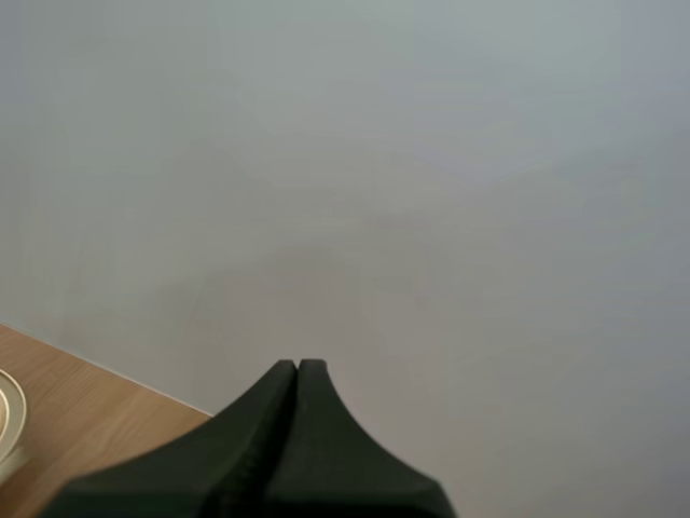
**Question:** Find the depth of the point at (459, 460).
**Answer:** 40.6 centimeters

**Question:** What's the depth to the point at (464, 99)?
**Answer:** 30.2 centimeters

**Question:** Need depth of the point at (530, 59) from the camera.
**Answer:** 28.6 centimeters

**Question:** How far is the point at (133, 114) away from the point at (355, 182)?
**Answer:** 20.1 centimeters

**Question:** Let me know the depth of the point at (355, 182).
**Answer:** 33.8 centimeters

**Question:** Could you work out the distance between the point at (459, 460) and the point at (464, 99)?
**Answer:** 32.9 centimeters

